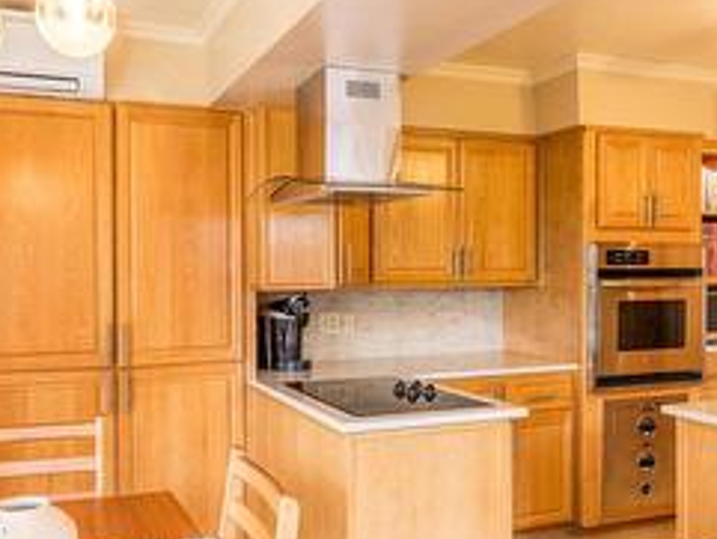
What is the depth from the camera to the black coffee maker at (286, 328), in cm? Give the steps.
Edges: (284, 295), (284, 372)
Actual size across the view ≈ 35.9 cm
Size in the image = 372 - 295 = 77 px
Focal length ≈ 700 px
Distance from the camera = focal length · actual size / size in the image = 700 · 35.9 / 77 = 326.4 cm
